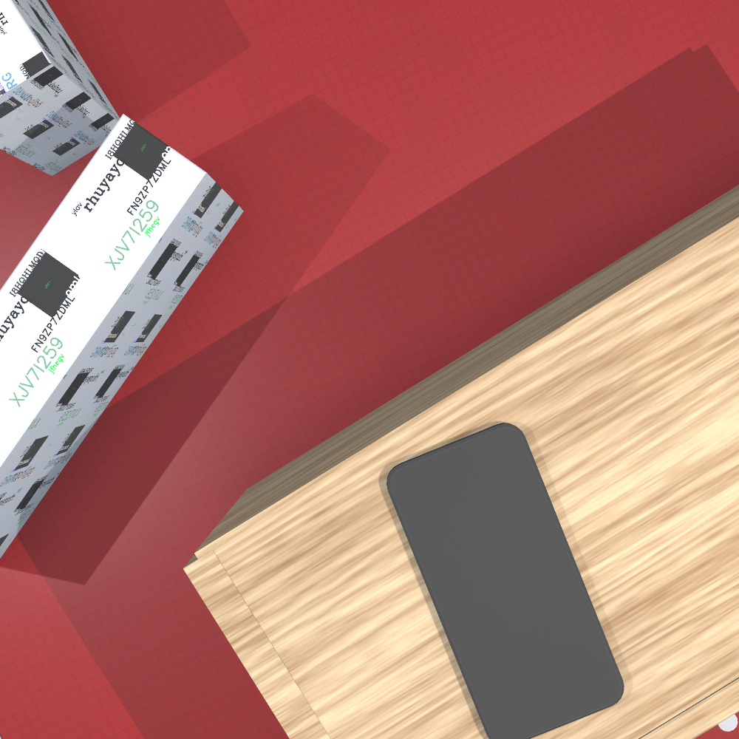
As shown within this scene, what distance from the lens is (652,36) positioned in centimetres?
80.6

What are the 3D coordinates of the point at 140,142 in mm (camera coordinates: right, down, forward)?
(-122, -121, 621)

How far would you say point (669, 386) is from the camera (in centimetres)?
56.7

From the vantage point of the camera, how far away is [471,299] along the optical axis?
810 mm

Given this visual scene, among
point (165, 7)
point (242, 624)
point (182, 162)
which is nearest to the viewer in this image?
point (242, 624)

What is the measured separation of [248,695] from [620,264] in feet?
1.286

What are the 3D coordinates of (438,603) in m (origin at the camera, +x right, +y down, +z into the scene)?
(0.033, 0.113, 0.562)

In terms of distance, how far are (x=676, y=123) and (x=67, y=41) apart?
0.419m

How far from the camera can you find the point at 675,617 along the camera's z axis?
0.570 meters

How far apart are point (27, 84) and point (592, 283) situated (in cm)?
35.5

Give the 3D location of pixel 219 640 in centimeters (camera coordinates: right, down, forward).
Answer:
(-10.6, 19.0, 81.6)

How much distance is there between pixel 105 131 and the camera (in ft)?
2.565

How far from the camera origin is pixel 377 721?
0.571 m

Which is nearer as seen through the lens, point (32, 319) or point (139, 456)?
point (32, 319)

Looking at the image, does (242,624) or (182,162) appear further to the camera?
(182,162)

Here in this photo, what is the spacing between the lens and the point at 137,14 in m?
0.805

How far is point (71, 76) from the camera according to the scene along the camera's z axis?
0.670 metres

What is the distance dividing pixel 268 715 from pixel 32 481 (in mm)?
237

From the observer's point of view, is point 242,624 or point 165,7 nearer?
point 242,624

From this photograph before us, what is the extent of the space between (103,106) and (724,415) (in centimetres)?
43.4

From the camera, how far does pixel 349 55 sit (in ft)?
2.645

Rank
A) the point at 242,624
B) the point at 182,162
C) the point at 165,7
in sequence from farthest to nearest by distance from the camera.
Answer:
the point at 165,7
the point at 182,162
the point at 242,624

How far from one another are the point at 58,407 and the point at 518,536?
27.6 cm
